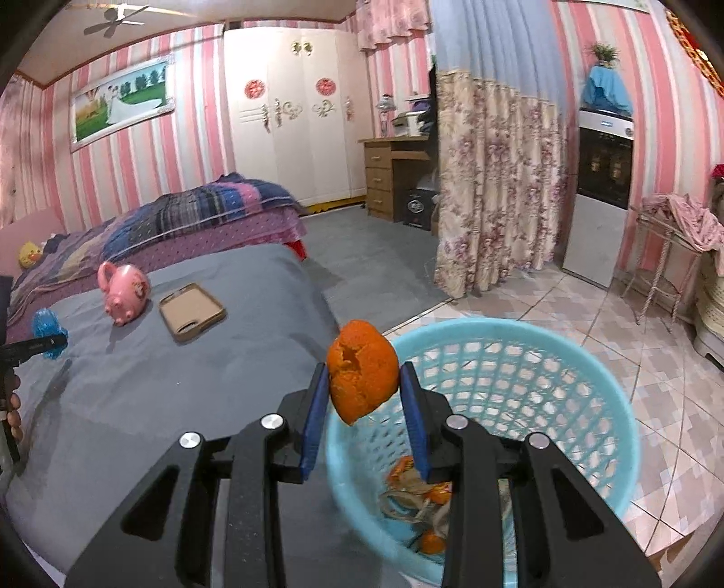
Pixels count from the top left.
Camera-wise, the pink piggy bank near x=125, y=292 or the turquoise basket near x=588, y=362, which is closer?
The turquoise basket.
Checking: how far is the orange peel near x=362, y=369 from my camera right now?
11.1 cm.
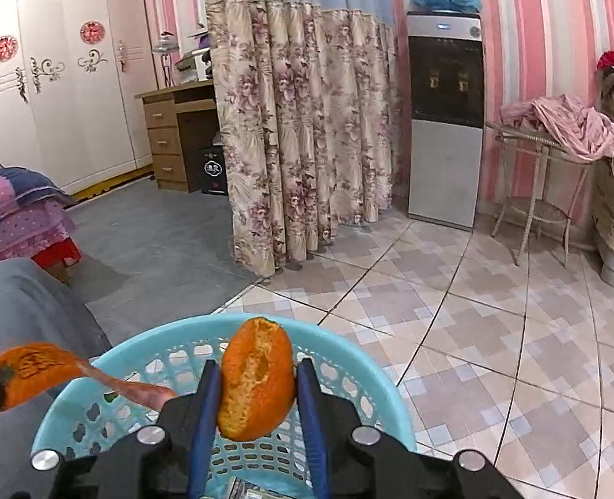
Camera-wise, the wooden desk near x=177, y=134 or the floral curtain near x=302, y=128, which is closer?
The floral curtain.
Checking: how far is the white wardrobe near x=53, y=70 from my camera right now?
191.6 cm.
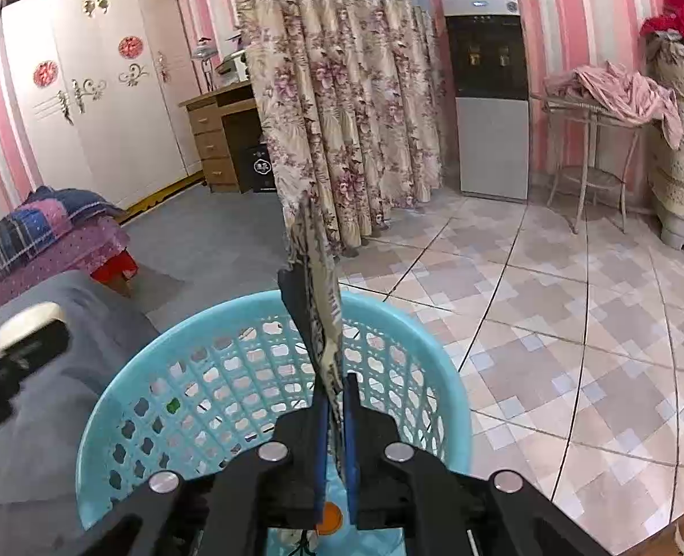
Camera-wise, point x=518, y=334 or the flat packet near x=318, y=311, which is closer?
The flat packet near x=318, y=311.
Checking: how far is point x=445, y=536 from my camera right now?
5.0 cm.
